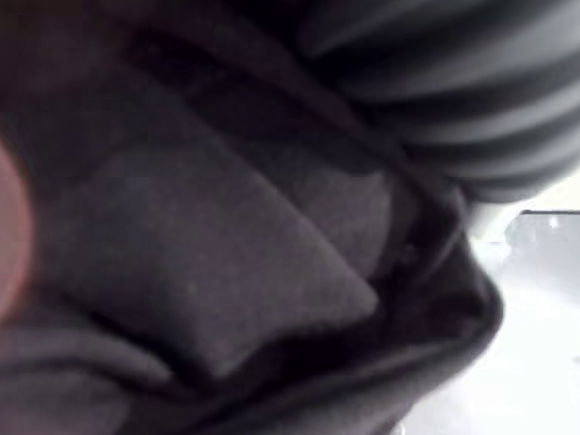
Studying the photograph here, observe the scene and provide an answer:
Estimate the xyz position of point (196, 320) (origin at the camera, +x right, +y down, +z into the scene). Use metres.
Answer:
(-0.018, 0.019, 0.056)

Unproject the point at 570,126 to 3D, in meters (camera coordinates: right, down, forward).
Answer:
(0.053, -0.017, 0.059)

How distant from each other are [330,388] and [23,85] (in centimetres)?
7.6

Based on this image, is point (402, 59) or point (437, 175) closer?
point (402, 59)

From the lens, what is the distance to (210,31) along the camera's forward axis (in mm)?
56

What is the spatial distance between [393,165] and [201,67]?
4.5 centimetres

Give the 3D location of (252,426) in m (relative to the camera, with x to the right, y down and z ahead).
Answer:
(-0.006, 0.035, 0.050)

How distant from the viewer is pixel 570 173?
6.8 centimetres

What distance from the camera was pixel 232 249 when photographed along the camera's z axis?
0.232 ft

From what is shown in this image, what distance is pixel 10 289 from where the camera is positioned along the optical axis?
0.046 m

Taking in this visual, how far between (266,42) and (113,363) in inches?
2.41

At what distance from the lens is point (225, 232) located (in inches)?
2.68

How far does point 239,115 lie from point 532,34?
1.97 inches

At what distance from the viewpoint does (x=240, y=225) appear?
69mm

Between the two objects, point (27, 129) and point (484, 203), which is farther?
point (484, 203)

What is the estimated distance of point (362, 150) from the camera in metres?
0.068

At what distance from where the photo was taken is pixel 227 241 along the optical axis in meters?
0.070

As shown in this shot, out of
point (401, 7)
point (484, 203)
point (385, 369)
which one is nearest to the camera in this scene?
point (401, 7)

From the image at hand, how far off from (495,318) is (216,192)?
0.089 meters

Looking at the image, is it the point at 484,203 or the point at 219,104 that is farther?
the point at 484,203

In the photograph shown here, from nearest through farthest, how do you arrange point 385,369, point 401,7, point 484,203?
point 401,7 → point 385,369 → point 484,203

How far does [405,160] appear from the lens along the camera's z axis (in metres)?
0.071

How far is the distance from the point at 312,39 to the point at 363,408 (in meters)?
0.065
